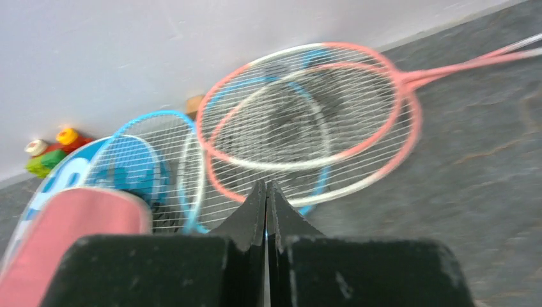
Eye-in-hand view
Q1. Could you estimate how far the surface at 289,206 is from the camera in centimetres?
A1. 10.5

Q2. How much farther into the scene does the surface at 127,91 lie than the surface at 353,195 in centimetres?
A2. 13.1

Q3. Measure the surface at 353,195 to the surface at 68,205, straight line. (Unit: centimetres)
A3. 29.0

